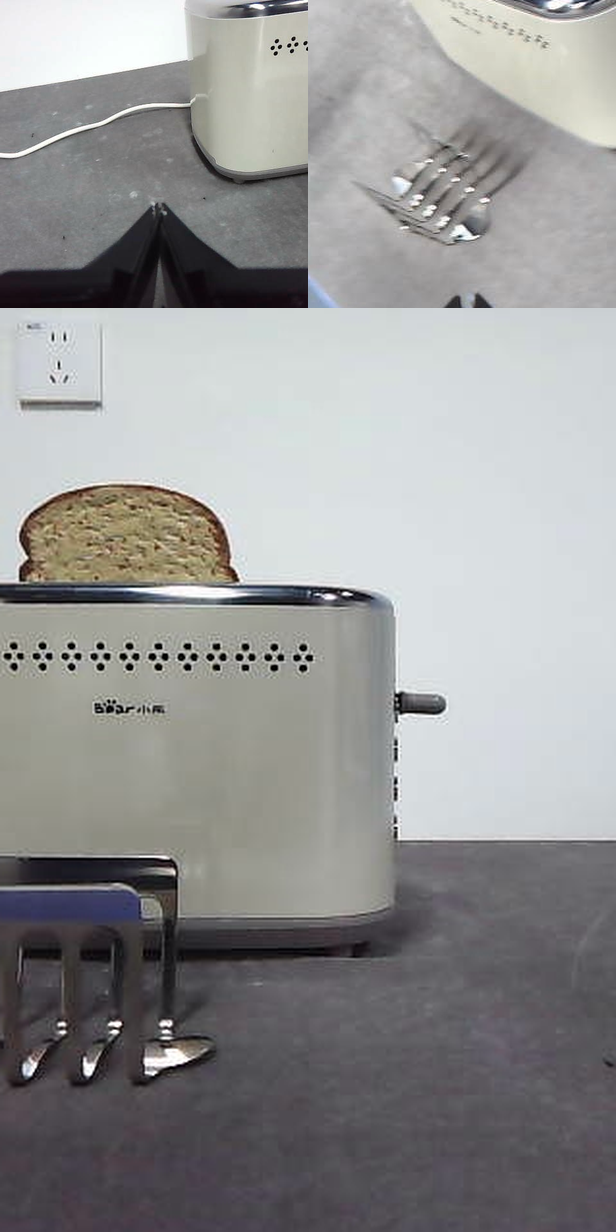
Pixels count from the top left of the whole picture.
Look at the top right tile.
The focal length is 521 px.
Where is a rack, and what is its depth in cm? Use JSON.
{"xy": [441, 192], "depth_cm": 48.2}
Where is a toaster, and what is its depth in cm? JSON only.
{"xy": [574, 25], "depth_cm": 28.2}
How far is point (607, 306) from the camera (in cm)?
38.8
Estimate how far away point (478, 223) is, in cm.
45.5
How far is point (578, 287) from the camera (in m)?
0.402
